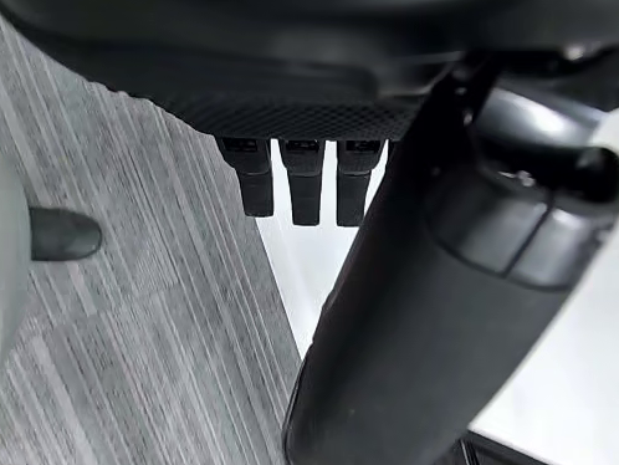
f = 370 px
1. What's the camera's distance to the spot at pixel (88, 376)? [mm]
512 mm from the camera.
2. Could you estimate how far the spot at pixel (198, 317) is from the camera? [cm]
58.1 cm or so.
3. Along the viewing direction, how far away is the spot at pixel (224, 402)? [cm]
About 59.1 cm from the camera.
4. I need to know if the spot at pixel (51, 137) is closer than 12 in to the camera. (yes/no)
No
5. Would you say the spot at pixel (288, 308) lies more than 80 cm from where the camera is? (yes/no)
No
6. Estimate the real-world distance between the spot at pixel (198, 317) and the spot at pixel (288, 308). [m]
0.149 m or so.
